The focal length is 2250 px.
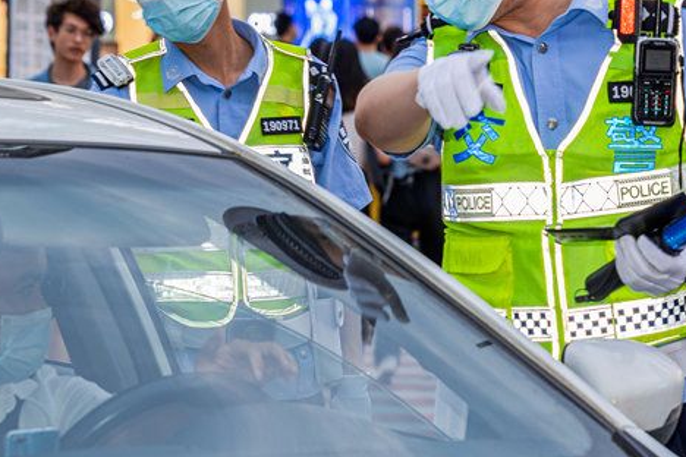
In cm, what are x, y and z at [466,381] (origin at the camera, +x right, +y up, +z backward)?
(17, -21, -313)

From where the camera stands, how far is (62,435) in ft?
9.72

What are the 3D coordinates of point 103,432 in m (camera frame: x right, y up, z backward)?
(-0.31, -0.27, -2.97)

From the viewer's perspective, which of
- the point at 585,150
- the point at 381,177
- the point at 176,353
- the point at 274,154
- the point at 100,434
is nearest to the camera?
the point at 100,434

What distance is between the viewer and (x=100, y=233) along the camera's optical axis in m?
3.33

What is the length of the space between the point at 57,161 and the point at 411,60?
61.3 inches

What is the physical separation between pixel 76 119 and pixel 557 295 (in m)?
1.20

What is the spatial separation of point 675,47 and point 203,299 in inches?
51.3

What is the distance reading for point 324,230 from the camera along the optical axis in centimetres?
337

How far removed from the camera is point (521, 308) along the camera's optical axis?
4.34 metres

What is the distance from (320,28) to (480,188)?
2373 cm

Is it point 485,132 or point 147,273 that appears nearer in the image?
point 147,273

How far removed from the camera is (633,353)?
3.25m

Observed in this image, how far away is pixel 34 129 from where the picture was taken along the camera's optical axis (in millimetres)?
3365

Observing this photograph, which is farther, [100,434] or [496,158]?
[496,158]

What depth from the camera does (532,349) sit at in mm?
3220

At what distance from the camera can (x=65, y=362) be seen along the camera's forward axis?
3.28m

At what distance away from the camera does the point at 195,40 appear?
5560 millimetres

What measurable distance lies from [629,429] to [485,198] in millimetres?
1379

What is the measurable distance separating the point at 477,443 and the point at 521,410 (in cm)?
10

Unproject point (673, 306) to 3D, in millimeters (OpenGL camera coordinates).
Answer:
(646, -154, -4380)

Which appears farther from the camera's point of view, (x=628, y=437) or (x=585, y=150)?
(x=585, y=150)

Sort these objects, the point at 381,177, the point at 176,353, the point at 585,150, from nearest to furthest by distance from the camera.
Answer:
the point at 176,353
the point at 585,150
the point at 381,177
